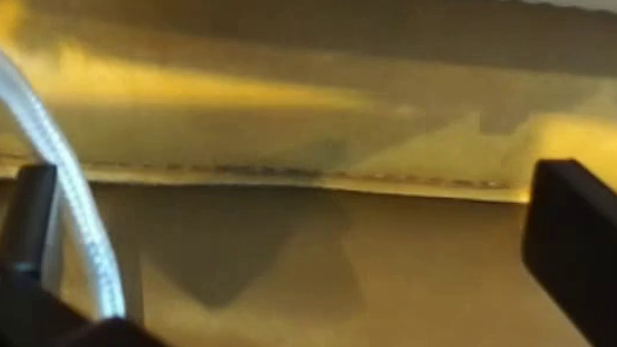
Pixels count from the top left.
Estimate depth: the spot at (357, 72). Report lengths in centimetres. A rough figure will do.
about 21 centimetres
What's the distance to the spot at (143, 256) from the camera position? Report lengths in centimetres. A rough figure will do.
about 20 centimetres
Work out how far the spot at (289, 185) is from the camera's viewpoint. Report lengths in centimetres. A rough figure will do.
about 21 centimetres
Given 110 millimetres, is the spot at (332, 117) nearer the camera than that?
nope
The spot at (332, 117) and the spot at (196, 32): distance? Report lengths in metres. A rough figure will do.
about 0.04 metres
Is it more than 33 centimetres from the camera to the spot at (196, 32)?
nope
